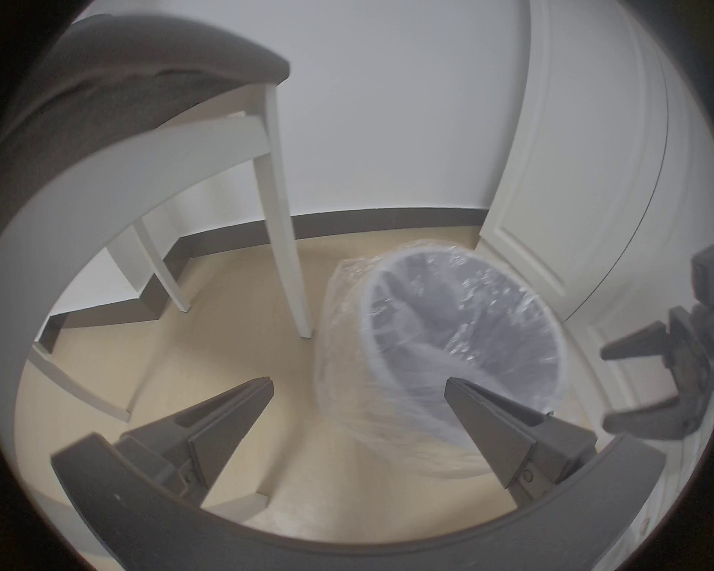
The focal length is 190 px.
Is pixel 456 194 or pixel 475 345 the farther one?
pixel 456 194

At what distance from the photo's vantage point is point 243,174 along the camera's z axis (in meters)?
0.471

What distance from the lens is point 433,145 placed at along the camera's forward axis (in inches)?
21.22

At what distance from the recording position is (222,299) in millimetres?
464

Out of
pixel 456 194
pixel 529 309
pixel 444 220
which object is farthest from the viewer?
pixel 444 220

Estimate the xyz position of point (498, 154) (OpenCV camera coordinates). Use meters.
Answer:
(0.591, -0.553, 0.586)

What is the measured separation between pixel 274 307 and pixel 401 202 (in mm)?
569

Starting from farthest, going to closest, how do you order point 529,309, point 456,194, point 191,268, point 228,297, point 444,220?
point 444,220, point 456,194, point 191,268, point 228,297, point 529,309

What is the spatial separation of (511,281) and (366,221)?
0.554 metres

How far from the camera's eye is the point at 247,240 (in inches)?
24.27

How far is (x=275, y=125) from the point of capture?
5.76 inches

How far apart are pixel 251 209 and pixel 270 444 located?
2.082ft

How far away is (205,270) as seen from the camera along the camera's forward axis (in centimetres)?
54.2

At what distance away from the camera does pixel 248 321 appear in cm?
42.6

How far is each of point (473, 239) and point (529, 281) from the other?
1.200 ft

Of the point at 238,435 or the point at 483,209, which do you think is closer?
the point at 238,435

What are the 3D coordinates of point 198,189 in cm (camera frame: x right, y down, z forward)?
(-49.3, -30.0, 44.8)

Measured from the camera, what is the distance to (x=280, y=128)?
415mm

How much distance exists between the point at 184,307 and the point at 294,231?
0.427 meters

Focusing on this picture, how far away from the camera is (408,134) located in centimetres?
50.2

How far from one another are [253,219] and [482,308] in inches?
26.76

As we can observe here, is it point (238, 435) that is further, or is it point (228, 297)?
point (228, 297)

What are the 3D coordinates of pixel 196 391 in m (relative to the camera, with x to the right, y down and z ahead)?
(-0.331, 0.218, 0.292)
